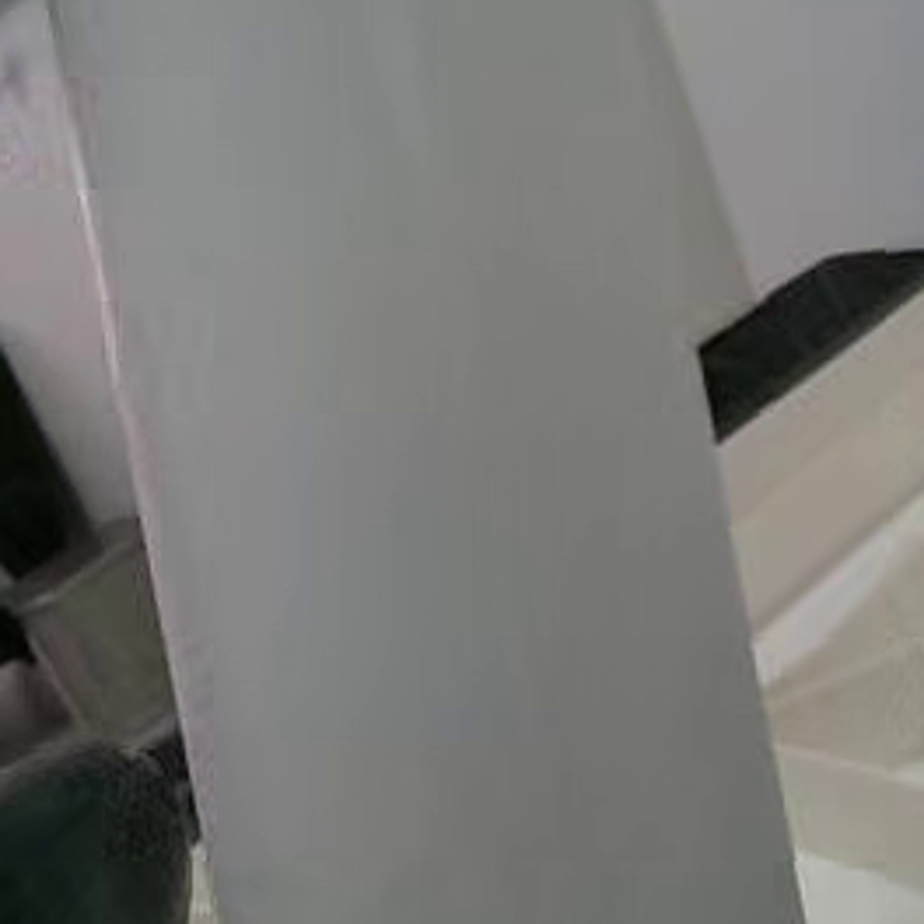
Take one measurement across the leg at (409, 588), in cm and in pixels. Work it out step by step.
Real span ≈ 3.6 cm
Edge pixels: (170, 633), (724, 529)
Apparent span = √((724 − 170)² + (633 − 529)²) = 564 px
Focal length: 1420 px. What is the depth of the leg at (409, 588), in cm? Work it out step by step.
Distance from the camera = focal length × real span / apparent span = 1420 × 3.6 / 564 = 9.1 cm
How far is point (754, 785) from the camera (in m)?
0.09
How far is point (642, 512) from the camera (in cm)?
8.5
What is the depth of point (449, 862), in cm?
8.2
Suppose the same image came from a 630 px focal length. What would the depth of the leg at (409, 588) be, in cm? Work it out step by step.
Distance from the camera = focal length × real span / apparent span = 630 × 3.6 / 564 = 4.0 cm
